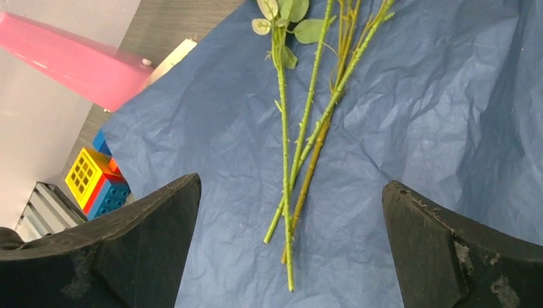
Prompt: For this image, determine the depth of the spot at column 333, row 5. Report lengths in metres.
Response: 0.362 m

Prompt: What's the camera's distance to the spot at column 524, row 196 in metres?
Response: 0.175 m

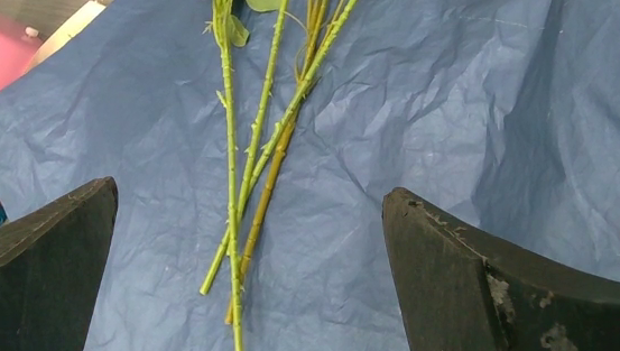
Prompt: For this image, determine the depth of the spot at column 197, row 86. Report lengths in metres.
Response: 0.390 m

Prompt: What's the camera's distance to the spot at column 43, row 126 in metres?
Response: 0.432 m

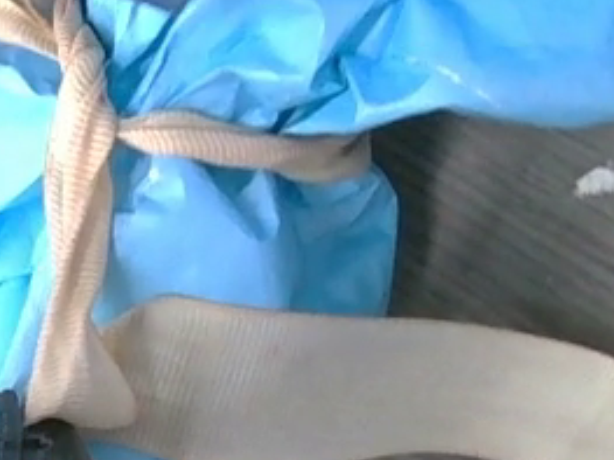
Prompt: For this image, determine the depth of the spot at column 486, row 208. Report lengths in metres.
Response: 0.195 m

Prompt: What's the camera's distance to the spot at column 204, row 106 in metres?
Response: 0.149 m

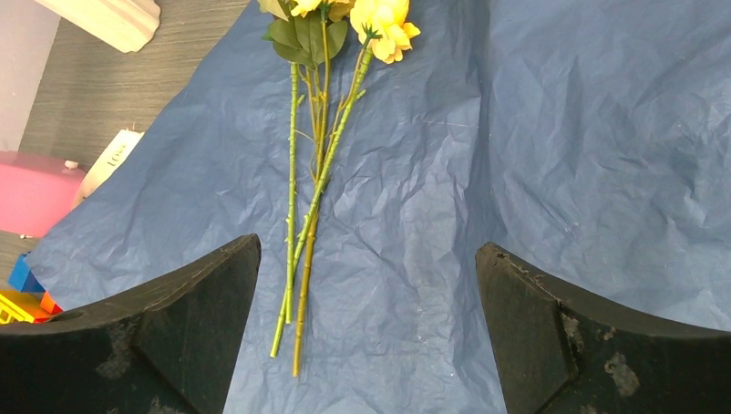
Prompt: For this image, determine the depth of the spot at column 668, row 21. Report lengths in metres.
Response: 0.179 m

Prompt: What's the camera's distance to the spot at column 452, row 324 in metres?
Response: 0.293 m

